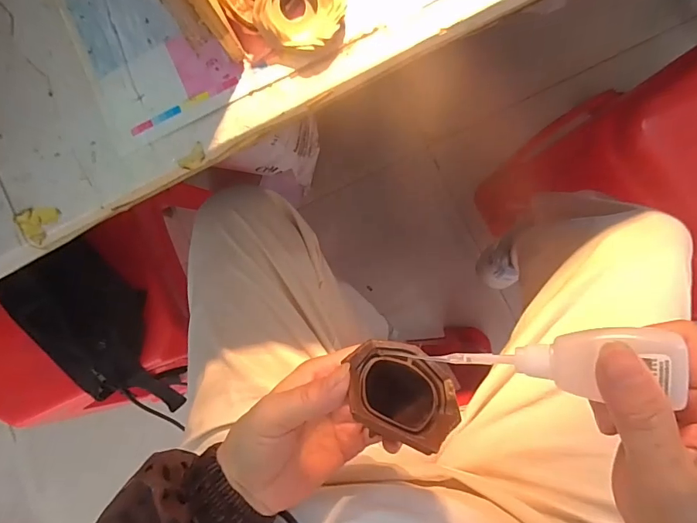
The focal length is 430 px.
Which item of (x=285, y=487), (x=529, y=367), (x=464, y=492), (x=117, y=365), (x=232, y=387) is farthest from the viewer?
(x=117, y=365)

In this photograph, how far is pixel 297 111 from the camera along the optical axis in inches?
10.37

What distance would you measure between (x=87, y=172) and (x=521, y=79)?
955 mm

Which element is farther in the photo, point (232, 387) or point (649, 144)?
point (649, 144)

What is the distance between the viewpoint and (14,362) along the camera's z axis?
579 millimetres

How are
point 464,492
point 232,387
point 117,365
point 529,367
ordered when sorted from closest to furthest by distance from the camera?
point 529,367, point 464,492, point 232,387, point 117,365

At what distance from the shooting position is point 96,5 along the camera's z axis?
27.0 cm

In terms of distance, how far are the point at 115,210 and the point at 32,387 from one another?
495 millimetres

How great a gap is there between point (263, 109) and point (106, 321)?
365 millimetres

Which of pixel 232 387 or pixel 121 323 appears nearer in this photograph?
pixel 232 387

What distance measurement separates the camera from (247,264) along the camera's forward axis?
0.403 m

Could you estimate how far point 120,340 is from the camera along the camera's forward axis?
1.643ft

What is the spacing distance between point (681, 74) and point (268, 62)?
1.705 feet

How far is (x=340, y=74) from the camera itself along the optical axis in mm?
258

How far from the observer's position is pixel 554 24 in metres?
0.926

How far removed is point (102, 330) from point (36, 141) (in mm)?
284

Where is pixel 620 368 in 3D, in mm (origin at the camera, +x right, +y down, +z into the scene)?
(112, 44, 185)

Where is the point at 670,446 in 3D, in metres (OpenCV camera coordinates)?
(0.126, 0.073, 0.178)

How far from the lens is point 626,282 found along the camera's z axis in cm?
39.0

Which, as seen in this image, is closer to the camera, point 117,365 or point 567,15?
point 117,365

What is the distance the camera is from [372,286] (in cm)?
96.1

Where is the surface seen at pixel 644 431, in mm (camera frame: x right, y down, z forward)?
(118, 68, 181)

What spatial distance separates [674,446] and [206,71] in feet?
0.987
